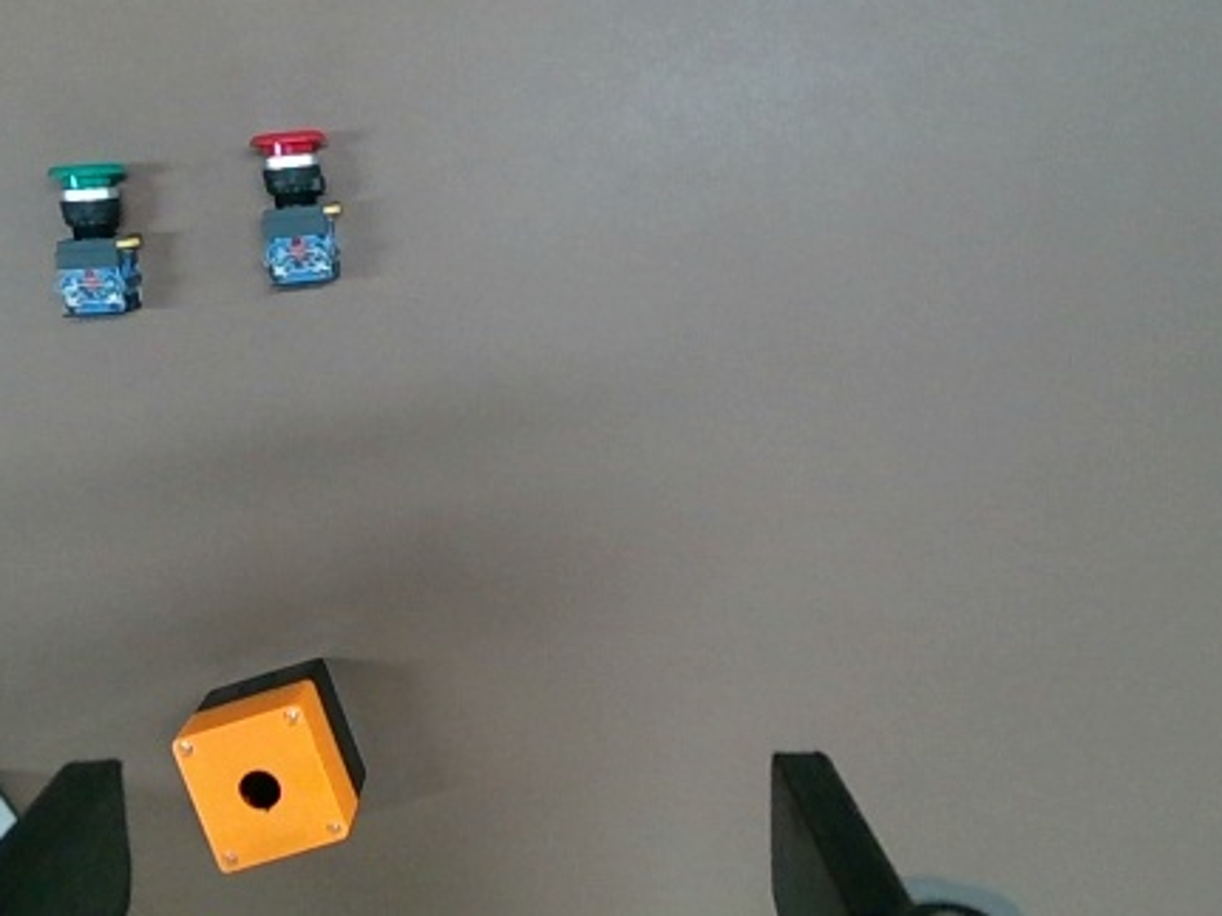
Tell me the distance from the camera to the orange box. No need to be exact. -> 0.56 m
How broad is the orange box? No need to be exact. -> 0.09 m
